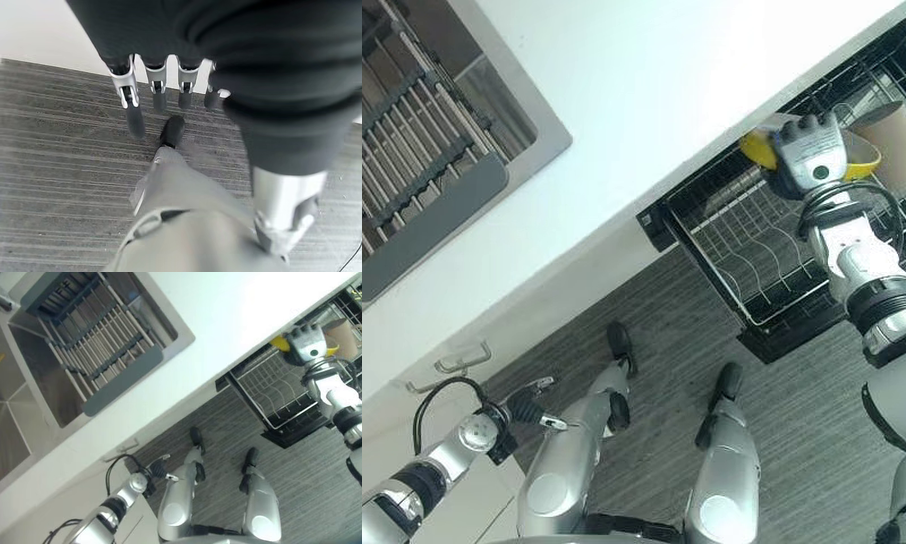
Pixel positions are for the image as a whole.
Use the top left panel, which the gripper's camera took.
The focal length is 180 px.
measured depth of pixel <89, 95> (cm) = 56.3
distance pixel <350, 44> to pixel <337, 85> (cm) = 0.9
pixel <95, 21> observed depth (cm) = 6.4
